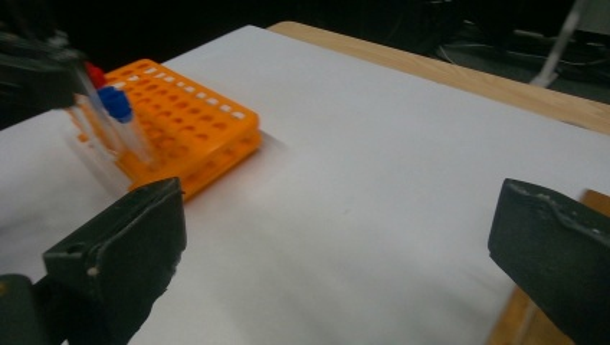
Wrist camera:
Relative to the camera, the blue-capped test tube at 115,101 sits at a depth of 22 centimetres.
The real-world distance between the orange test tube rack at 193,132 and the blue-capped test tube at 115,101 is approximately 9 centimetres.
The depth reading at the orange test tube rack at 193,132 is 30 centimetres.
